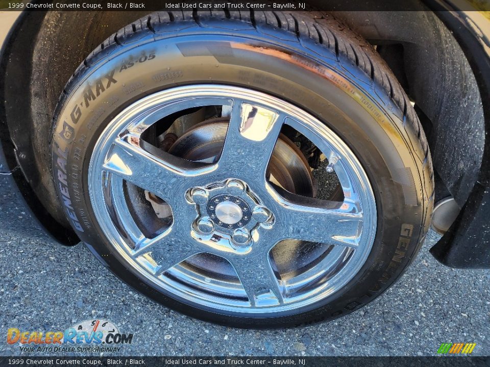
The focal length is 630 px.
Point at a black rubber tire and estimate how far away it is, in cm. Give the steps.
Pixel: (284, 74)
Edges: (75, 74), (430, 176)
Span in the image = sqrt((430 - 75)^2 + (176 - 74)^2) = 369 px
Actual span ≈ 55.2 cm
Depth = focal length * actual span / span in the image = 630 * 55.2 / 369 = 94.2 cm
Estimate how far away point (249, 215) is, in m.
1.049
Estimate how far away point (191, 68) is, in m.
0.925
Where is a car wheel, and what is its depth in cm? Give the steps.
Pixel: (243, 164)
Edges: (57, 116), (430, 215)
Span in the image = sqrt((430 - 57)^2 + (215 - 116)^2) = 386 px
Actual span ≈ 62.2 cm
Depth = focal length * actual span / span in the image = 630 * 62.2 / 386 = 101.5 cm
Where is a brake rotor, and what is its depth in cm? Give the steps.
Pixel: (279, 162)
Edges: (181, 135), (311, 175)
Span in the image = sqrt((311 - 181)^2 + (175 - 135)^2) = 136 px
Actual span ≈ 24.3 cm
Depth = focal length * actual span / span in the image = 630 * 24.3 / 136 = 112.6 cm
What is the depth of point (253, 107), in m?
0.941
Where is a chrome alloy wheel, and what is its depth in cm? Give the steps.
Pixel: (231, 205)
Edges: (90, 160), (370, 250)
Span in the image = sqrt((370 - 90)^2 + (250 - 160)^2) = 294 px
Actual span ≈ 48.8 cm
Depth = focal length * actual span / span in the image = 630 * 48.8 / 294 = 104.6 cm
